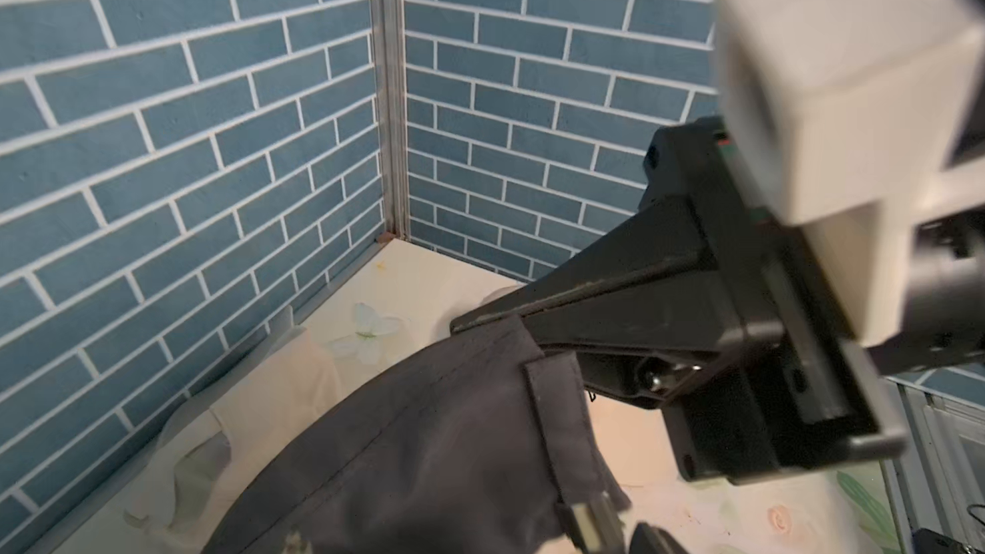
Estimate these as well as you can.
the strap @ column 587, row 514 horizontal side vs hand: Right.
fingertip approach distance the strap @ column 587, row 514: 1.3 cm.
